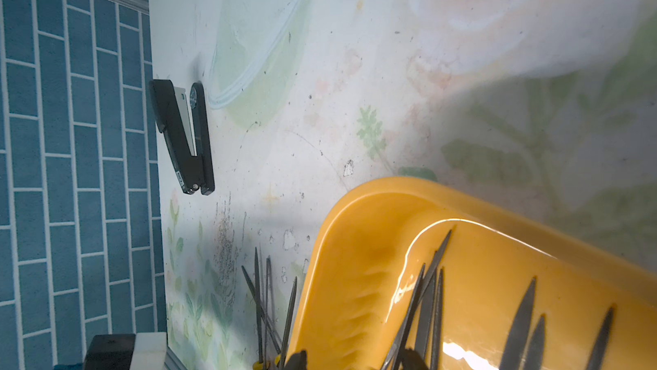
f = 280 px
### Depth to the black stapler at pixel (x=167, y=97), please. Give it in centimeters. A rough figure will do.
37

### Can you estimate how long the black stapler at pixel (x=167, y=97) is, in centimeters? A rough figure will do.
14

